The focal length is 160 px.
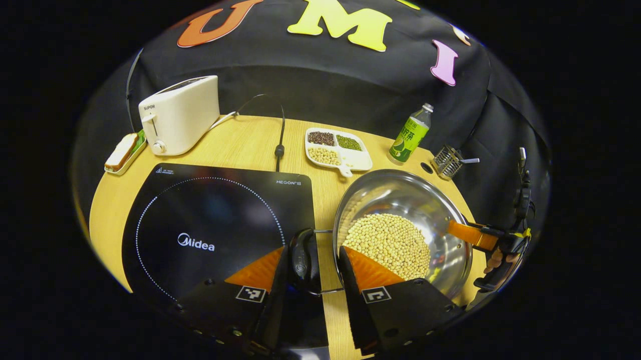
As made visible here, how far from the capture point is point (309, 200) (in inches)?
7.64

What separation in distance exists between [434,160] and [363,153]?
0.951 ft

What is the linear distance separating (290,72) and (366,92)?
26.7cm

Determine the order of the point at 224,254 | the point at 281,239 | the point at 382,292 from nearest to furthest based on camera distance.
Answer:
1. the point at 382,292
2. the point at 224,254
3. the point at 281,239

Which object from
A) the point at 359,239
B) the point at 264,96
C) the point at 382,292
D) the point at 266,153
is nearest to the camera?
the point at 382,292

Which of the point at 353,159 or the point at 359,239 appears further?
the point at 353,159

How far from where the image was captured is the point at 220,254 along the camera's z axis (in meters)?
0.12

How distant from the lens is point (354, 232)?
0.20m

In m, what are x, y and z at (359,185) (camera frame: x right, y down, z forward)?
(0.051, 0.004, 0.193)

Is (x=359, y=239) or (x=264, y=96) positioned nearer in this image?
(x=359, y=239)

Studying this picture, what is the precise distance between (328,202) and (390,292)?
7.15 inches

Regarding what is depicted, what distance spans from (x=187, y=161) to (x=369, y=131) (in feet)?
1.97

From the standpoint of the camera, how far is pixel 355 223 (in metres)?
0.21

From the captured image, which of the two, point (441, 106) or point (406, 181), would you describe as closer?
point (406, 181)

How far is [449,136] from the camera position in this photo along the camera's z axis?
53.1 cm

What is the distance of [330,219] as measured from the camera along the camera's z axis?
0.710 ft

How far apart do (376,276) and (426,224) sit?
198mm

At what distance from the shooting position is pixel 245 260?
120mm

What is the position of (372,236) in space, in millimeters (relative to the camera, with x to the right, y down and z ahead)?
(75, 84, 199)

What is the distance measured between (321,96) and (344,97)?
0.08 metres

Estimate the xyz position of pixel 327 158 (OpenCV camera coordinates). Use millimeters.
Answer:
(18, -51, 294)

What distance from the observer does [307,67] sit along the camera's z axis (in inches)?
14.61

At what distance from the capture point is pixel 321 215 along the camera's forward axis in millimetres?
218
